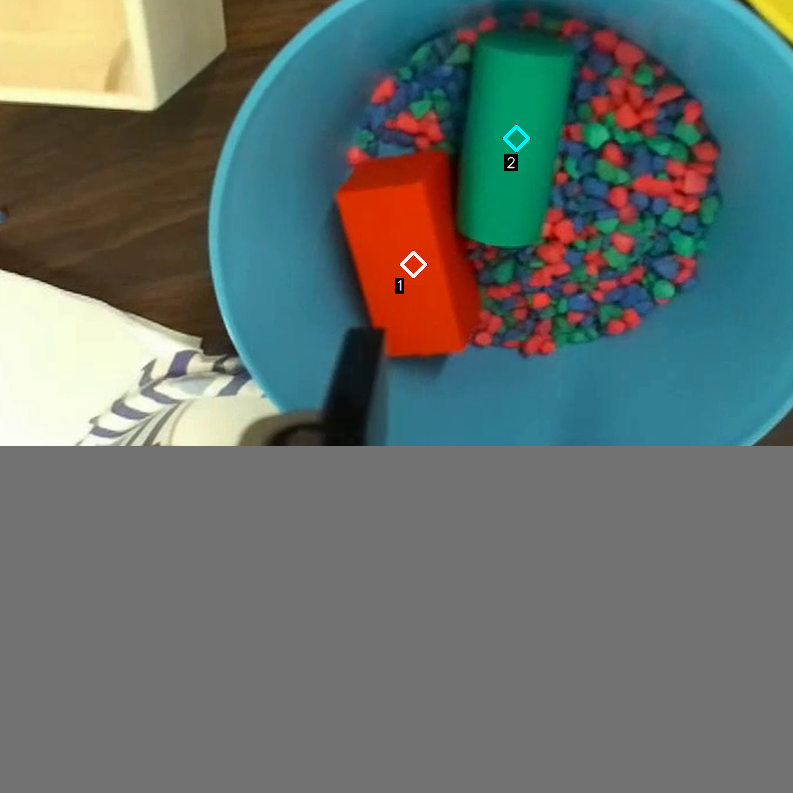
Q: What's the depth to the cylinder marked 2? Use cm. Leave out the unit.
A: 24.5
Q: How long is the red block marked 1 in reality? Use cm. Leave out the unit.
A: 6.5
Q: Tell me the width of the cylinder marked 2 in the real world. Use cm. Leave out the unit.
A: 2.8
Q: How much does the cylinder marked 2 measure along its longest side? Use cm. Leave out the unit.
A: 6.4
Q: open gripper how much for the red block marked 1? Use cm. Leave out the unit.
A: 3.8
